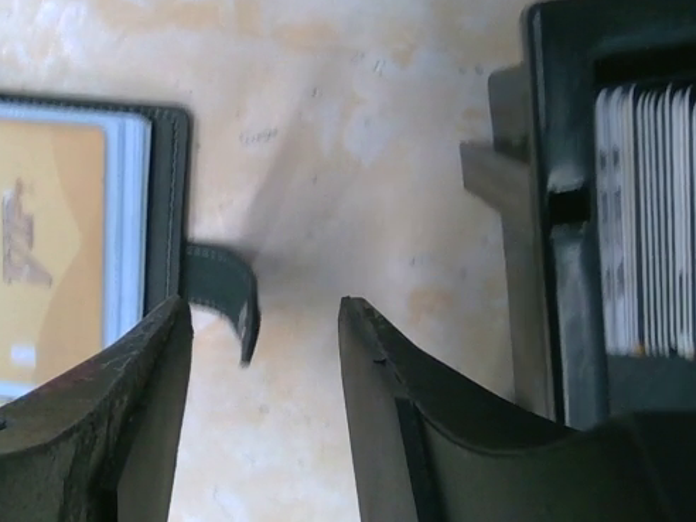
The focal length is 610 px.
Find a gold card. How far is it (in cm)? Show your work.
Location: (19, 170)
Edge pixels: (16, 382), (19, 122)
Span in the image = sqrt((19 - 16)**2 + (382 - 122)**2) = 260 px
Physical span ~ 8.5 cm
Distance = focal length * physical span / span in the image = 610 * 8.5 / 260 = 19.9 cm
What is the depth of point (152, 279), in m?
0.192
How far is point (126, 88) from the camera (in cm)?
18.7
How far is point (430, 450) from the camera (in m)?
0.066
